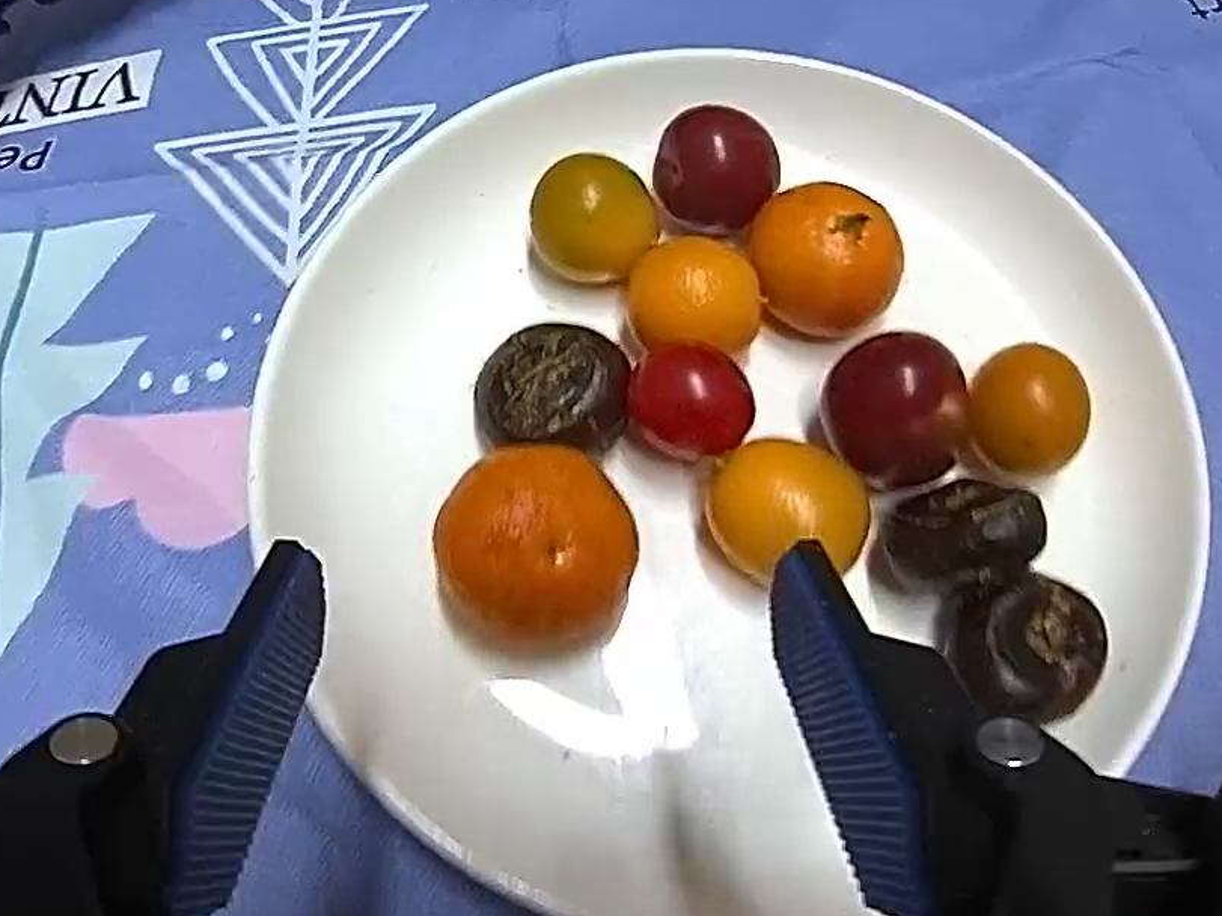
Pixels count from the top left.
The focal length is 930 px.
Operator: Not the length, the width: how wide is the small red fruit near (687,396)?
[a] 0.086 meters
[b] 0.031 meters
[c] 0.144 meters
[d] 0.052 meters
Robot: b
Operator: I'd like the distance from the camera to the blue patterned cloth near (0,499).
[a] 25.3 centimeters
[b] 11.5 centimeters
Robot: a
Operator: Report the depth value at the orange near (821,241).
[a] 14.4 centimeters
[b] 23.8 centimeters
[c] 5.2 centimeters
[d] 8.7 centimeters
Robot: b
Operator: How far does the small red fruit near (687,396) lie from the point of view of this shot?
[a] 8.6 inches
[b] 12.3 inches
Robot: a
